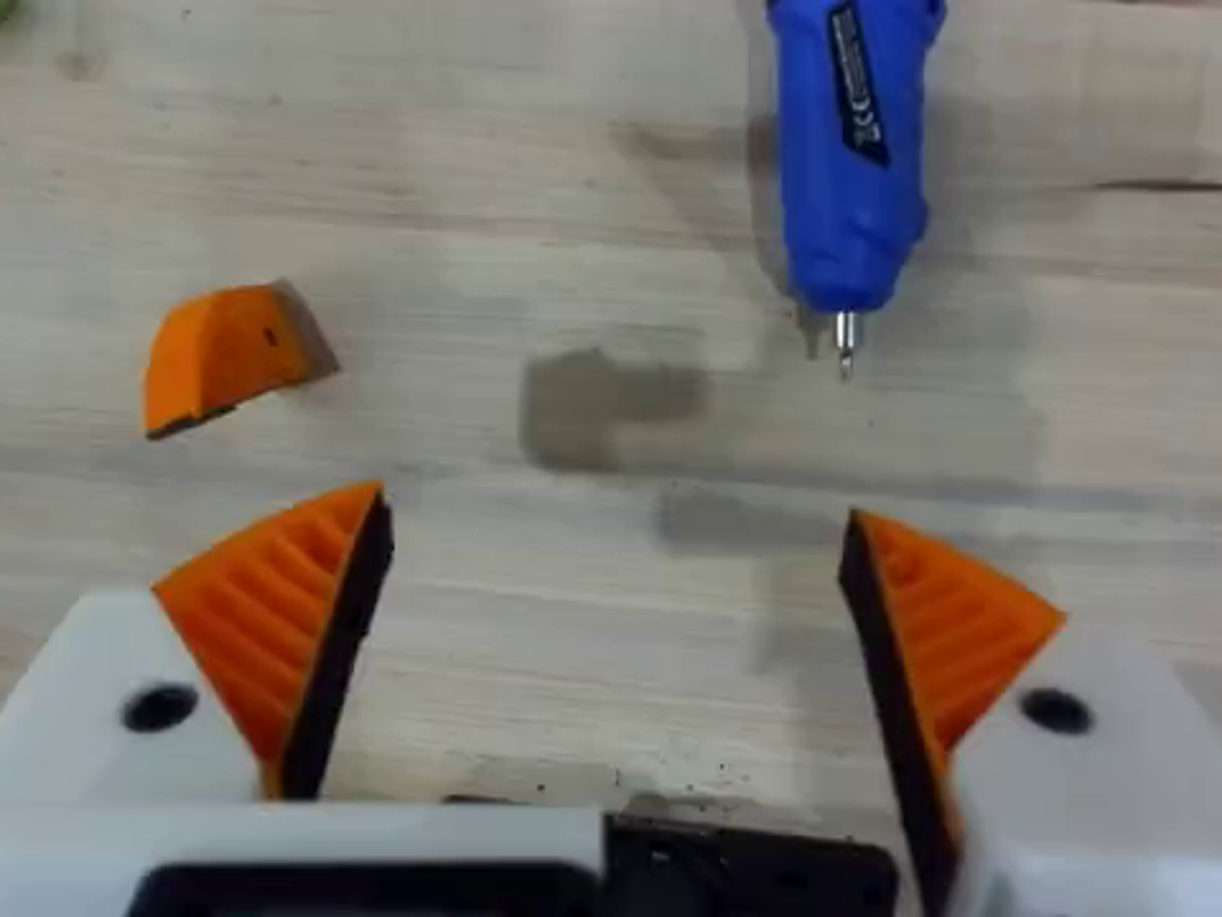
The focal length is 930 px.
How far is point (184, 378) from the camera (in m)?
0.299
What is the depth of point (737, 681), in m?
0.390
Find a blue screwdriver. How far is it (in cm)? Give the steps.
Location: (851, 42)
Edges: (782, 189), (920, 189)
Apparent size = 920 − 782 = 138 px
True size ≈ 4.4 cm
Depth = focal length × true size ÷ apparent size = 930 × 4.4 ÷ 138 = 29.7 cm
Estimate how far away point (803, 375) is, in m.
0.357
